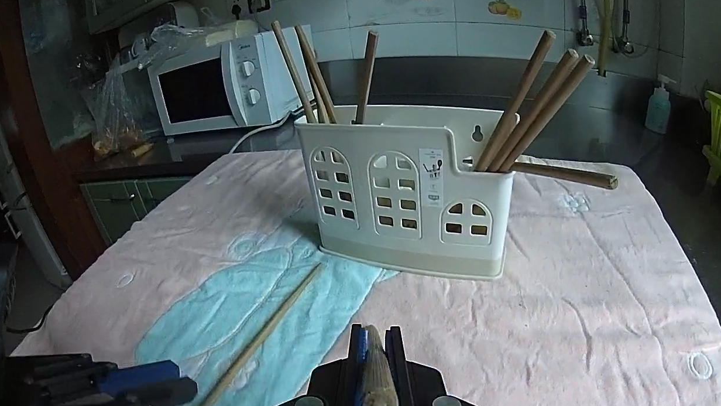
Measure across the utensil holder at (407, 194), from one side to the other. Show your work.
Real size ≈ 15.6 cm
Edge pixels: (397, 269), (407, 105)
Size in the image = √((407 - 397)² + (269 - 105)²) = 164 px
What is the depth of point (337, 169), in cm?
31.4
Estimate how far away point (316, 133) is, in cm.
30.1
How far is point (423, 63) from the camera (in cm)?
97.6
